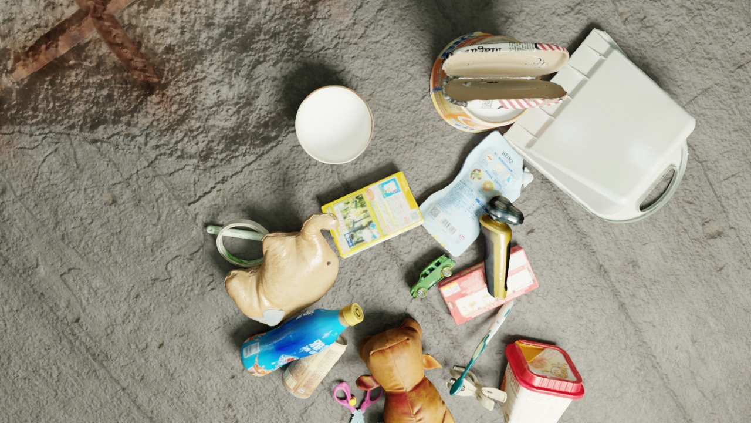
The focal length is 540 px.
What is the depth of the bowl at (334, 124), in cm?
80.5
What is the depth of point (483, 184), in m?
0.838
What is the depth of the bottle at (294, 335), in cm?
83.6
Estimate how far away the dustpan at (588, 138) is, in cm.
85.8
